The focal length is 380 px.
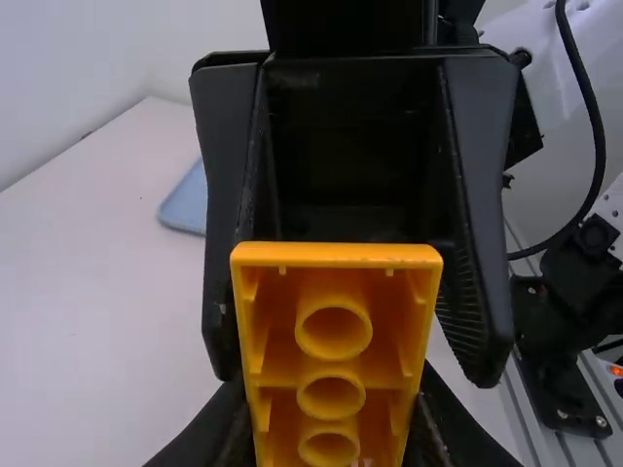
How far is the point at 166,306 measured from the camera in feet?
1.39

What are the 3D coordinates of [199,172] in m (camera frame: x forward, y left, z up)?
(0.651, 0.207, 0.110)

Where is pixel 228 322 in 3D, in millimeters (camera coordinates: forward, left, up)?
(67, 16, -15)

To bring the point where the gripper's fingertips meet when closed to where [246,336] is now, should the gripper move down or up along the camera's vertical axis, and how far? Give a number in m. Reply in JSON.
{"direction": "up", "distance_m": 0.018}

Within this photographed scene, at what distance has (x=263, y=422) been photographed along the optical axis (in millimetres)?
71

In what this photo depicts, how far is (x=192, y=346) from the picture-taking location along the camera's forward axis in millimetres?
392

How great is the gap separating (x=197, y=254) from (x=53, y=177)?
26.7 cm

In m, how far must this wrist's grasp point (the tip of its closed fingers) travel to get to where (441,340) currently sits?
0.43

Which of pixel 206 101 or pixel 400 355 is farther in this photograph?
pixel 206 101

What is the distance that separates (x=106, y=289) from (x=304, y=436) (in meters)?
0.42

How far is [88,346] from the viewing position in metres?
0.36

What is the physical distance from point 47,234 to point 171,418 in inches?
11.66

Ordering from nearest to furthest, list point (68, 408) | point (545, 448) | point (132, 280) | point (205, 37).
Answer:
point (68, 408)
point (545, 448)
point (132, 280)
point (205, 37)

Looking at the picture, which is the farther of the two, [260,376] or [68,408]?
[68,408]

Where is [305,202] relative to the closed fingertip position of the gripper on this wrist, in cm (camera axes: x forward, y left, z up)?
(4.4, 0.6, 4.7)

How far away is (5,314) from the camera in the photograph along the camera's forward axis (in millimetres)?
372

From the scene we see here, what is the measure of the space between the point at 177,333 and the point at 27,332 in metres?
0.14

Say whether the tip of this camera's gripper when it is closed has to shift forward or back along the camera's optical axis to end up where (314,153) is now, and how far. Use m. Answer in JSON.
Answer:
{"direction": "forward", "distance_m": 0.031}

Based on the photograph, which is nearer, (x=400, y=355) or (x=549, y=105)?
(x=400, y=355)

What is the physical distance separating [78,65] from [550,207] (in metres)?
0.97

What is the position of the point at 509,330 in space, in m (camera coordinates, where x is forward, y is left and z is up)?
(0.064, -0.032, -0.016)

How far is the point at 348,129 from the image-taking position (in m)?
0.12

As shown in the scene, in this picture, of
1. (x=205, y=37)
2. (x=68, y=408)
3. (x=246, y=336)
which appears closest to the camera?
(x=246, y=336)

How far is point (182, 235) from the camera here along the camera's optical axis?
52.3 centimetres

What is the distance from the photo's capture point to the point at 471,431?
0.192 ft

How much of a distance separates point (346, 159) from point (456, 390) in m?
0.39

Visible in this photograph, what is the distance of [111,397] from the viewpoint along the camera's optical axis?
1.095ft
